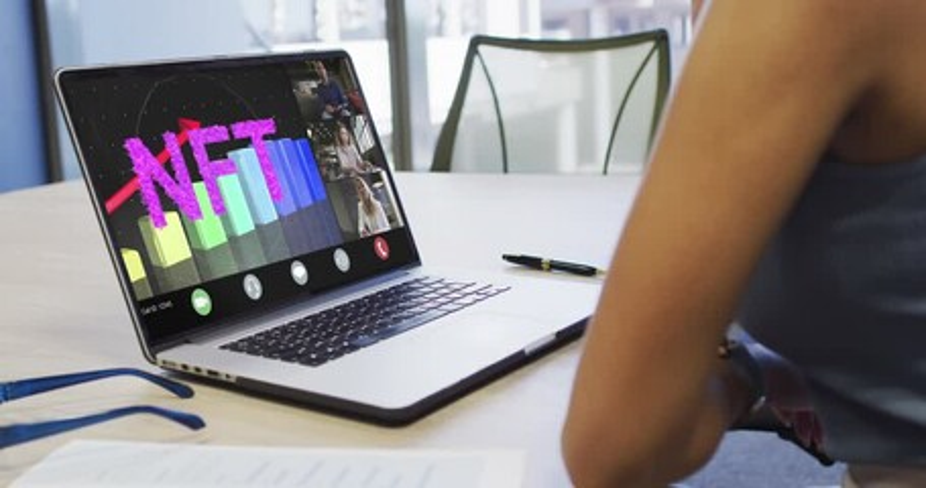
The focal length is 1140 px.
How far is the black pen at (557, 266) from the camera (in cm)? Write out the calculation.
Opposite edges: (501, 258), (603, 272)
Physical span across the view ~ 11.0 cm
Span in pixels = sqrt((603 - 501)**2 + (272 - 258)**2) = 103 px
Depth = focal length * physical span / span in pixels = 1140 * 11.0 / 103 = 121.7 cm
